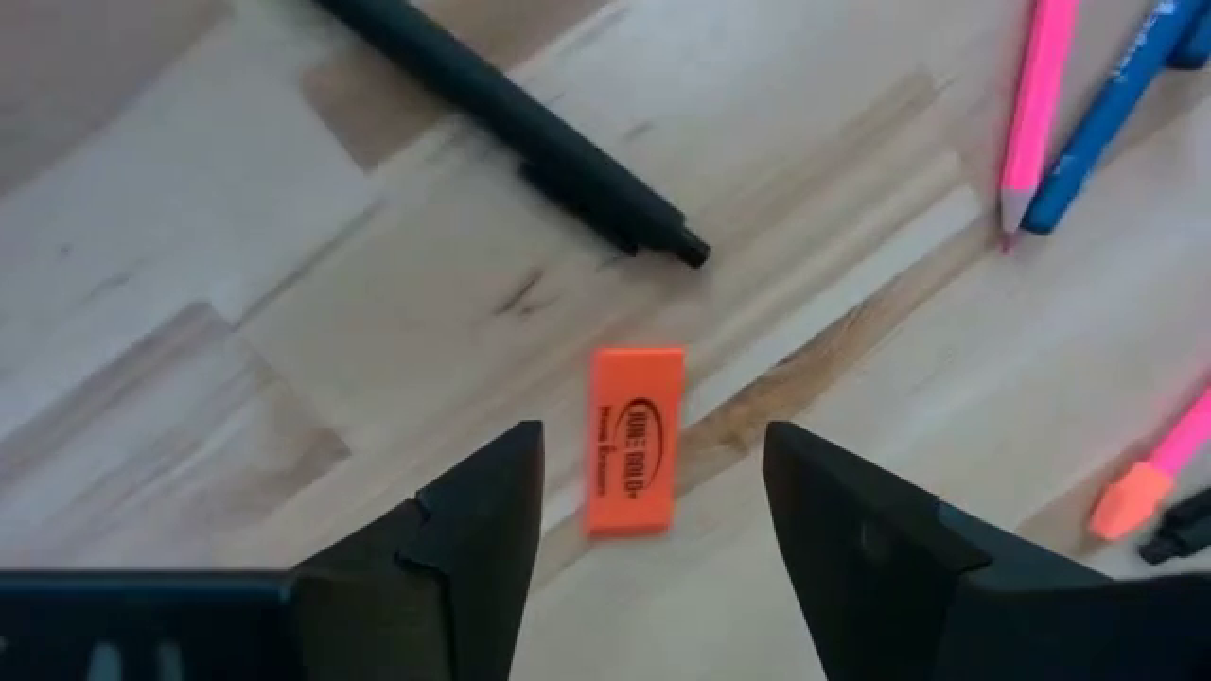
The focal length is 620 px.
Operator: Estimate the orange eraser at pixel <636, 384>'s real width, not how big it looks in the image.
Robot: 21 millimetres
